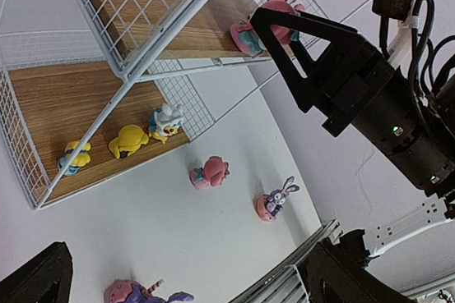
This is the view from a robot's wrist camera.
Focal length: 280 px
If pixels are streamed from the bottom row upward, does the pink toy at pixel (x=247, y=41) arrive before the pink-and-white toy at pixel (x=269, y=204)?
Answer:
no
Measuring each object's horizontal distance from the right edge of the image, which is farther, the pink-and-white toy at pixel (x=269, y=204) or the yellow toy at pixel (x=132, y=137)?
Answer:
the yellow toy
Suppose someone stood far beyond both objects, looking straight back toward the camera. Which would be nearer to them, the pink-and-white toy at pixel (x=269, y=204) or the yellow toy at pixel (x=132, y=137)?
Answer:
the pink-and-white toy
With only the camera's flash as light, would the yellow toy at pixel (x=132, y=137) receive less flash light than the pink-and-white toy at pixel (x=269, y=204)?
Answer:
no
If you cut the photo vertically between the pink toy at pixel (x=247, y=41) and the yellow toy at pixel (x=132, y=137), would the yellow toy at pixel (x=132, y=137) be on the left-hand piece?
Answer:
yes
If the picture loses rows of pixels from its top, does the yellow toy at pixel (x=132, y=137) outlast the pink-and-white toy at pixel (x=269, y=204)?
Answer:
no
